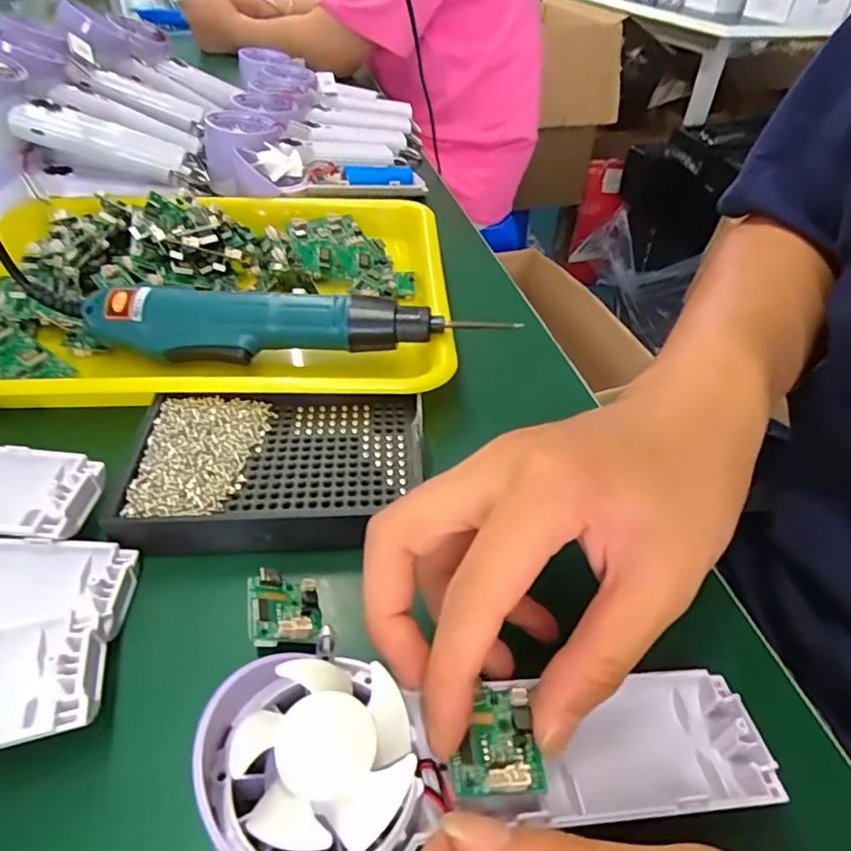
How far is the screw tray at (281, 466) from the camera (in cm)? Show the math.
Opposite edges: (125, 478), (423, 478)
Real size across the view ≈ 14.4 cm
Size in the image = 423 - 125 = 298 px
Focal length ≈ 560 px
Distance from the camera = focal length * real size / size in the image = 560 * 14.4 / 298 = 27.1 cm
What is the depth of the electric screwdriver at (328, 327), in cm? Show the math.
Opposite edges: (81, 308), (521, 327)
Real size across the view ≈ 25.3 cm
Size in the image = sqrt((521 - 81)^2 + (327 - 308)^2) = 440 px
Distance from the camera = focal length * real size / size in the image = 560 * 25.3 / 440 = 32.2 cm
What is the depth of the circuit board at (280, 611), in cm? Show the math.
Opposite edges: (264, 567), (264, 654)
Real size across the view ≈ 3.4 cm
Size in the image = 654 - 567 = 87 px
Distance from the camera = focal length * real size / size in the image = 560 * 3.4 / 87 = 21.9 cm
